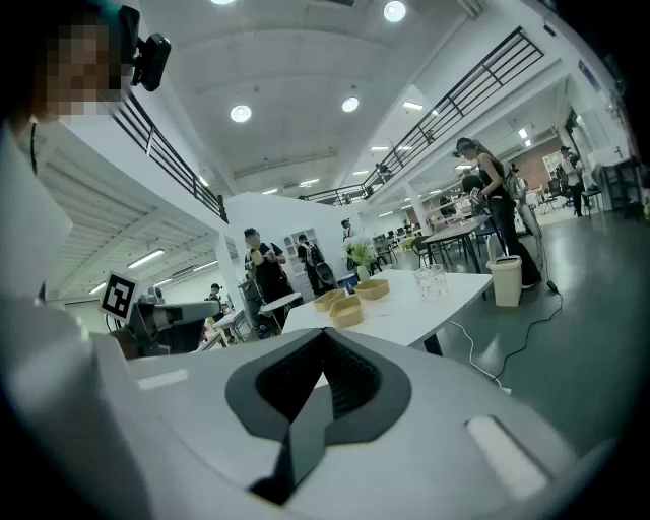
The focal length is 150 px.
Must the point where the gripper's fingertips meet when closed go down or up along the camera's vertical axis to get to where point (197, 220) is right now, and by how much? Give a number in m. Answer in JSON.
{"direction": "up", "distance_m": 0.675}

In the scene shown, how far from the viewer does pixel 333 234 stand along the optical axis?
445.3cm

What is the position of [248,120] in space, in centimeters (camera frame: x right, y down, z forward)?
(-204.9, -355.1, 305.0)

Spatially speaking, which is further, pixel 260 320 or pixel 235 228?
pixel 235 228

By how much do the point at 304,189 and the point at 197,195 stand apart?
12.315ft

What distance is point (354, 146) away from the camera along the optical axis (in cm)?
503.8

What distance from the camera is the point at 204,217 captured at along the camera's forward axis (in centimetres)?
266.5

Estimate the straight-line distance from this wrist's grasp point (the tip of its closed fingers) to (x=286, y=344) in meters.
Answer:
0.030

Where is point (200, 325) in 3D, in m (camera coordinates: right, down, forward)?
(-0.192, 0.110, 0.185)

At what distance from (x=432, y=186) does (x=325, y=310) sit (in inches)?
211.24

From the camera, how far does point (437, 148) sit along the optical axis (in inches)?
115.11

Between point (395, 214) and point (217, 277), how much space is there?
6.381m

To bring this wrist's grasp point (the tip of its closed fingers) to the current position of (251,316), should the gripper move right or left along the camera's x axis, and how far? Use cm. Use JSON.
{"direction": "left", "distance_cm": 149.8}

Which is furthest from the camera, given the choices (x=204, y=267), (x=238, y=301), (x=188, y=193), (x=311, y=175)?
(x=311, y=175)

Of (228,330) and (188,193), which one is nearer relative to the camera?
(188,193)

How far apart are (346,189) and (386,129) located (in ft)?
8.734

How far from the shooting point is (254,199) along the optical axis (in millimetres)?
4189

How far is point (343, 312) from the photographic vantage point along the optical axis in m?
0.587

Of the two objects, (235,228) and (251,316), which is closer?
(251,316)

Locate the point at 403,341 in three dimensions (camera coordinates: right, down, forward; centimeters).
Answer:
(17.7, 20.0, 29.9)

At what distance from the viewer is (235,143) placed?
3623 mm

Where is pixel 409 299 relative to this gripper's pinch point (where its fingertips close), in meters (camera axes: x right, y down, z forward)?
(0.298, 0.103, 0.375)

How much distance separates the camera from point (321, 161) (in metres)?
5.759

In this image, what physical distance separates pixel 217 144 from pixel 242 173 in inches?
63.97

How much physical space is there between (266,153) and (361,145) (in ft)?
11.044

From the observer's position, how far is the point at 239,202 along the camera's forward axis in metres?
4.127

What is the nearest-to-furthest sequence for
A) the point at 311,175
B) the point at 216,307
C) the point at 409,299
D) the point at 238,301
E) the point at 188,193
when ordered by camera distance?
1. the point at 216,307
2. the point at 409,299
3. the point at 188,193
4. the point at 238,301
5. the point at 311,175
